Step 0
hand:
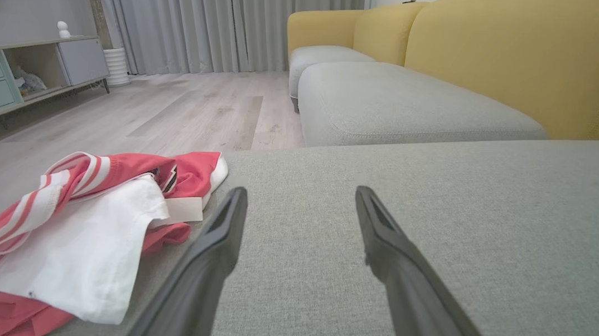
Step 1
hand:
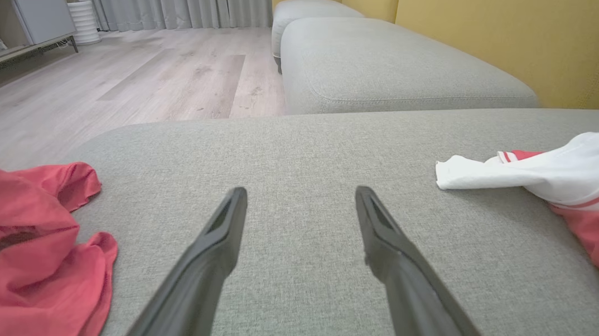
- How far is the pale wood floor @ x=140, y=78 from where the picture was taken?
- The camera depth at the pale wood floor @ x=140, y=78 is 174 cm.
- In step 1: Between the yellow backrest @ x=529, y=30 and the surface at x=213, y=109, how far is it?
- The vector from the surface at x=213, y=109 to the yellow backrest @ x=529, y=30 has a length of 121 cm.
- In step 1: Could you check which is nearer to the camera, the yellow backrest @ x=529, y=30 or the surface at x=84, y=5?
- From the camera's viewpoint, the closer of the yellow backrest @ x=529, y=30 and the surface at x=84, y=5 is the yellow backrest @ x=529, y=30.
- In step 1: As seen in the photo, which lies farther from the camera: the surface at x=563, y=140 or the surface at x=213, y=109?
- Of the pair the surface at x=563, y=140 and the surface at x=213, y=109, the one farther out is the surface at x=213, y=109.
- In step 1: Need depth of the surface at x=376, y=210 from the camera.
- Along the camera's viewing axis, the surface at x=376, y=210 is 9 cm out.
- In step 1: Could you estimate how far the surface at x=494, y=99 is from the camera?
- By my estimate, the surface at x=494, y=99 is 59 cm from the camera.
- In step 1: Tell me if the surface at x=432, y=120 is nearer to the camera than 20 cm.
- no
